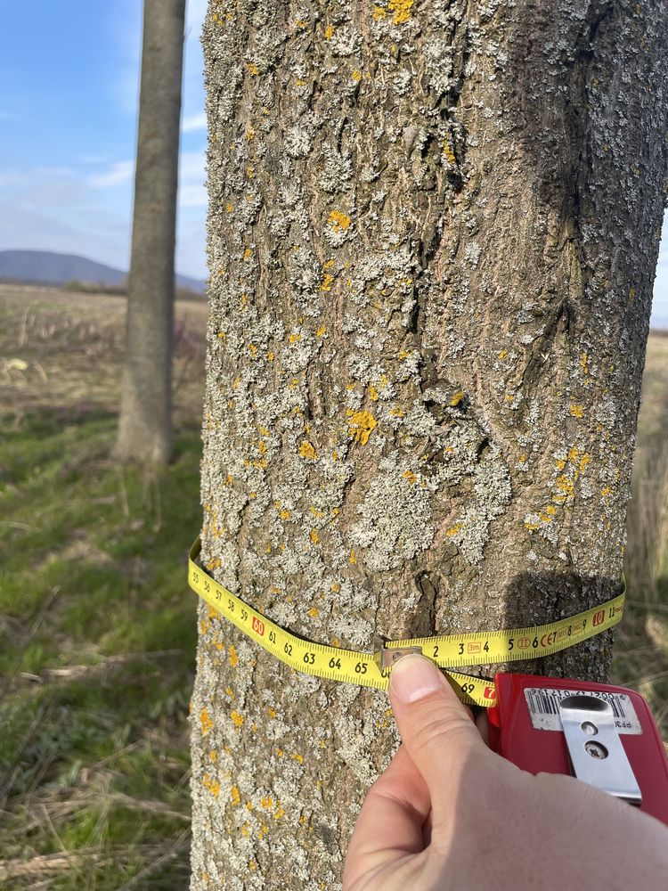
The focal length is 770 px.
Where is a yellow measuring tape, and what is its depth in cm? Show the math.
Location: (395, 649)
Opposite edges: (188, 581), (615, 624)
Size in the image = √((615 − 188)² + (624 − 581)²) = 429 px
Real size ≈ 19.0 cm
Distance = focal length × real size / size in the image = 770 × 19.0 / 429 = 34.1 cm
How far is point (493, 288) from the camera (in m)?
0.308
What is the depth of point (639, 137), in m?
0.319
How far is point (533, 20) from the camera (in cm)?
29.1
